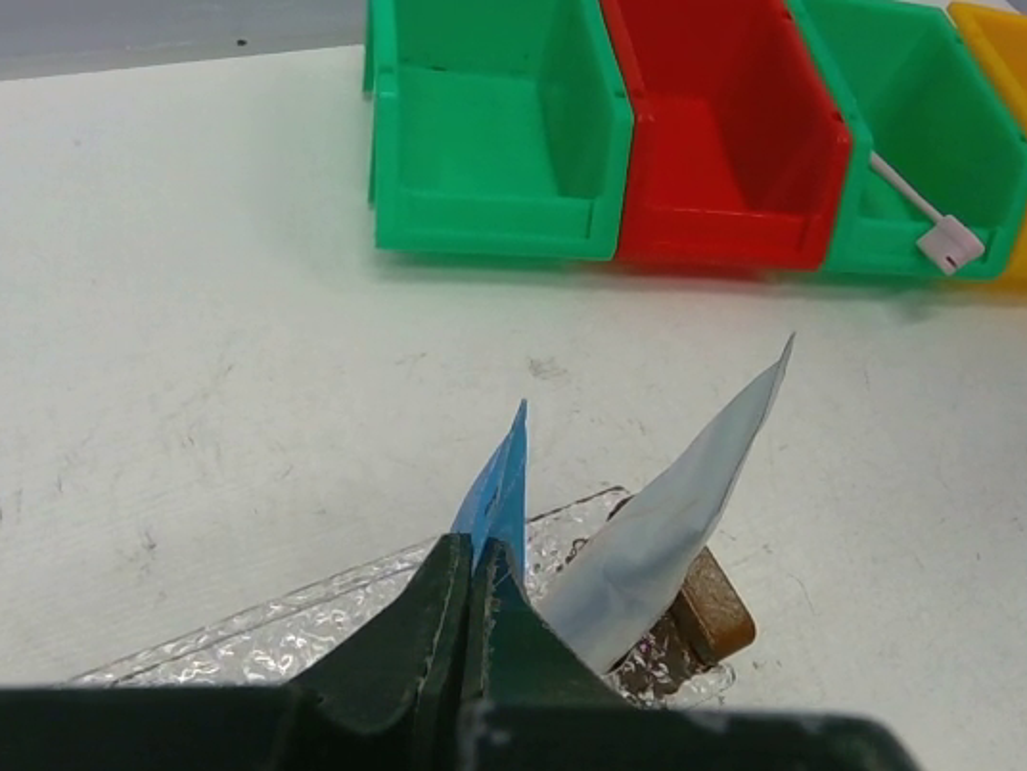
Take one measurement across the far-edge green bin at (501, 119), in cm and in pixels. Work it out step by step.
Actual size ~ 12.1 cm
Opposite edges: (374, 129), (631, 129)
Size in the image = 631 - 374 = 257 px
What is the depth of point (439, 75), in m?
0.459
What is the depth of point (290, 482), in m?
0.316
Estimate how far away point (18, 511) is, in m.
0.288
